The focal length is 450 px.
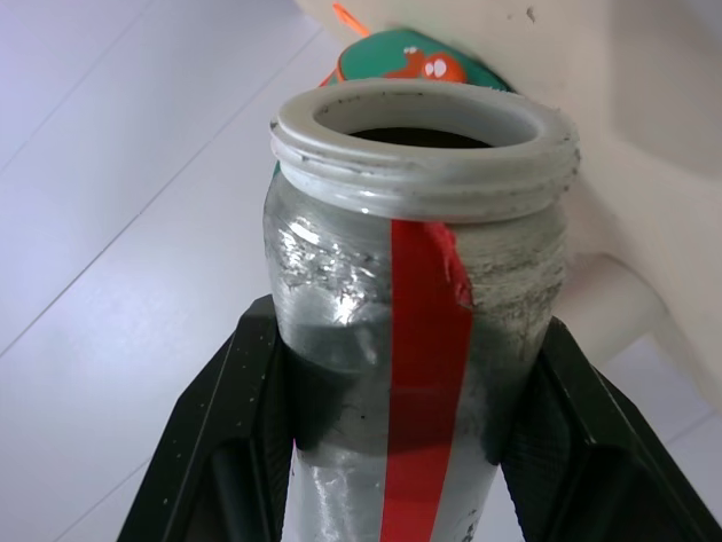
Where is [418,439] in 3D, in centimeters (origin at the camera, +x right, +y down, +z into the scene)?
(0.9, 2.6, 7.0)

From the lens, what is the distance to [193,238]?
2.168 feet

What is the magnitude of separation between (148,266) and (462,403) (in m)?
0.69

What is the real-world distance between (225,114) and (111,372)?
43.8 cm

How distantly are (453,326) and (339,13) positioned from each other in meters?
0.47

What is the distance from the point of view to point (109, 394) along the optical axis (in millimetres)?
708

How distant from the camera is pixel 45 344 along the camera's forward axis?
2.336 feet

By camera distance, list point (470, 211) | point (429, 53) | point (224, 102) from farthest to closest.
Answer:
point (224, 102) → point (429, 53) → point (470, 211)

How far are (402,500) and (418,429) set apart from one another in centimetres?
1.8

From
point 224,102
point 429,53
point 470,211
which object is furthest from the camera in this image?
point 224,102

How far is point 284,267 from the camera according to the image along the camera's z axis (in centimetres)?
6.5

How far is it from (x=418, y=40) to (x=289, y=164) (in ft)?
0.90

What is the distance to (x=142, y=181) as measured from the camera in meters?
0.66

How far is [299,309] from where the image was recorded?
6.6 centimetres

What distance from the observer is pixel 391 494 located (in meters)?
0.08

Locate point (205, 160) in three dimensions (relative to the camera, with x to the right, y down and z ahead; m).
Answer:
(-0.223, -0.158, 0.646)

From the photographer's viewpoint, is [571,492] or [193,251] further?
[193,251]

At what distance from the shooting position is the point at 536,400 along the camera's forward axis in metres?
0.07

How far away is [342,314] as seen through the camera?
0.06 m

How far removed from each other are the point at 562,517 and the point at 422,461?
0.85 inches

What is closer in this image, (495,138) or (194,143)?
(495,138)

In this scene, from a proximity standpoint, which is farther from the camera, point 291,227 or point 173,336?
point 173,336

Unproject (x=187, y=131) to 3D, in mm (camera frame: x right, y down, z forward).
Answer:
(-250, -202, 646)
